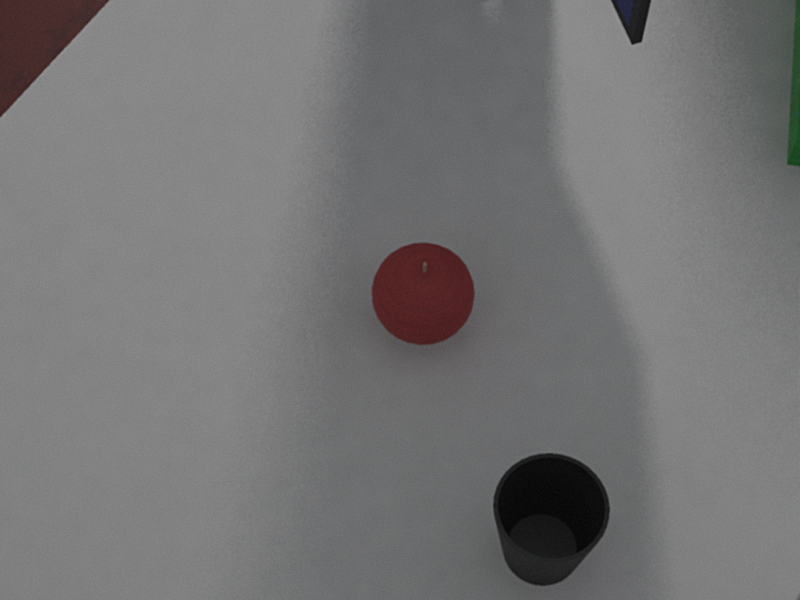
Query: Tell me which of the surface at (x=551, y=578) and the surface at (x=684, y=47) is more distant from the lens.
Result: The surface at (x=684, y=47).
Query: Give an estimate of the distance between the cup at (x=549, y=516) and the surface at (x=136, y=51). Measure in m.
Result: 0.50 m.
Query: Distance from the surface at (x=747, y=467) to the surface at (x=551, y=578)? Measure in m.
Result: 0.17 m.
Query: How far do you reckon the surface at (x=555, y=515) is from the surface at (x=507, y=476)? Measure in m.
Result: 0.08 m.
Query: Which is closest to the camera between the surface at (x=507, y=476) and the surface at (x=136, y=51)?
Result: The surface at (x=507, y=476).
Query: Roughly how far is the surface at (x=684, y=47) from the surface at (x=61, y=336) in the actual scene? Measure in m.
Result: 0.54 m.
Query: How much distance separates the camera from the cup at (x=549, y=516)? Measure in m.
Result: 1.31 m.
